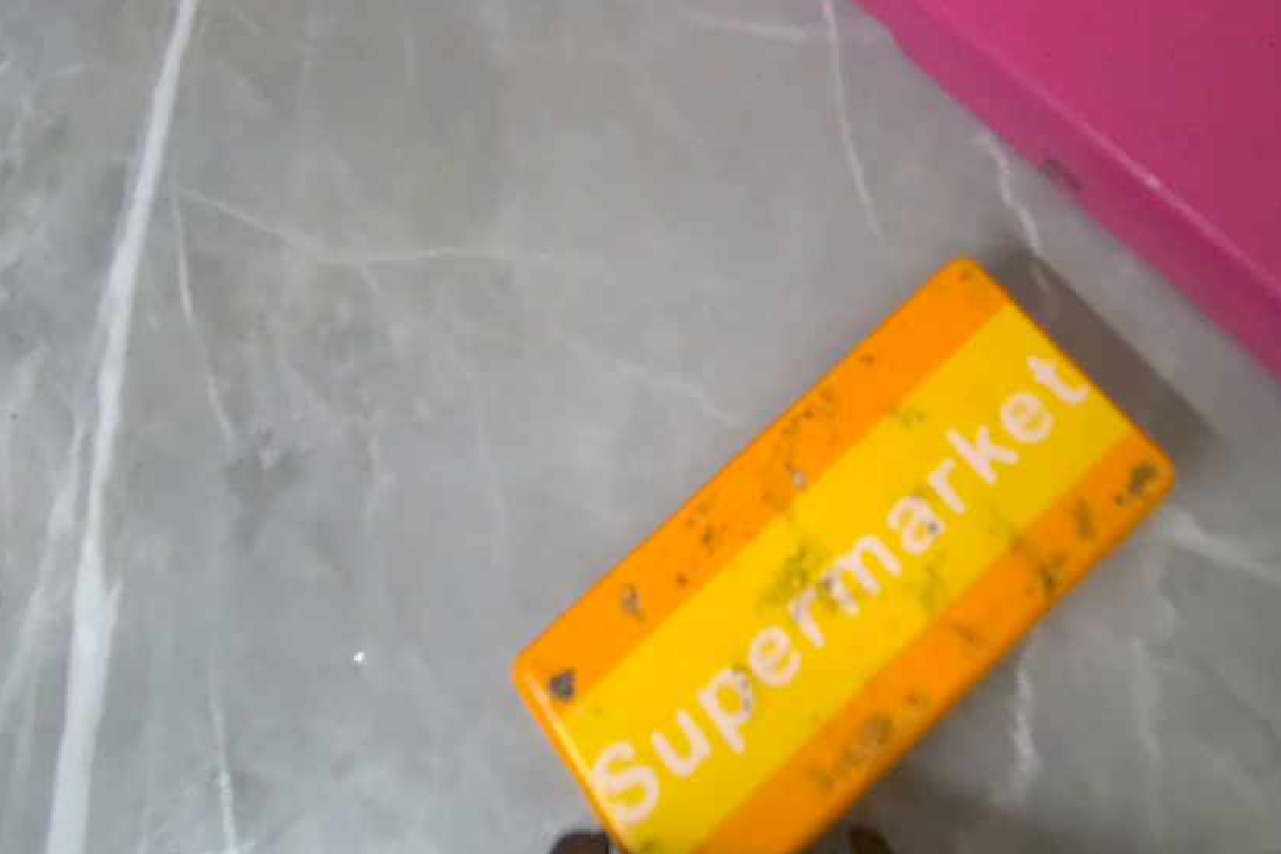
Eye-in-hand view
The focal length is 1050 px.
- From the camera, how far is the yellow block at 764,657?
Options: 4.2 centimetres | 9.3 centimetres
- 9.3 centimetres
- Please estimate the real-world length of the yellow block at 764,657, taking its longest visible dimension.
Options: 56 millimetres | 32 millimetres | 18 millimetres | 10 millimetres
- 56 millimetres
